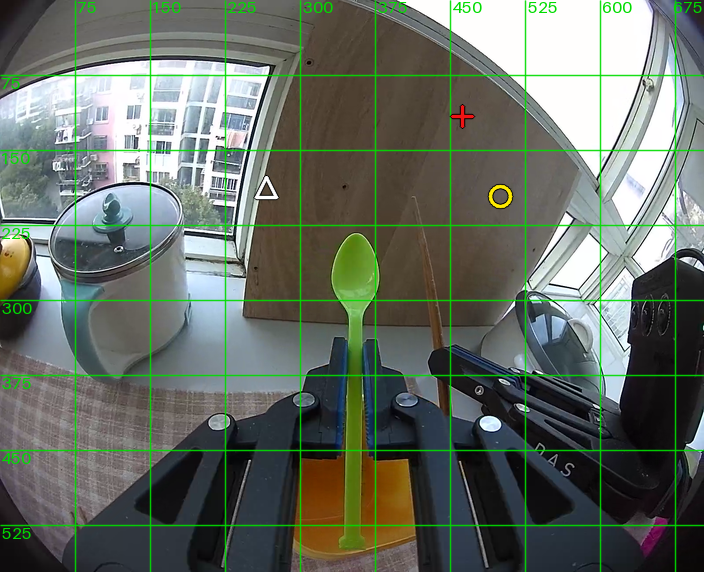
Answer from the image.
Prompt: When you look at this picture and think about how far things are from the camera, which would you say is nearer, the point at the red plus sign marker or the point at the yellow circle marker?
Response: Comparing the point at the red plus sign marker and the point at the yellow circle marker, the smaller distance from the camera belongs to the point at the red plus sign marker.

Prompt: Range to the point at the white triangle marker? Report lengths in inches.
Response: The distance between the lens and the point at the white triangle marker is 10.4 in.

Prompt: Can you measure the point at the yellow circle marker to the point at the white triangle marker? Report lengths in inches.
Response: A straight line from the point at the yellow circle marker to the point at the white triangle marker would be 13.0 in long.

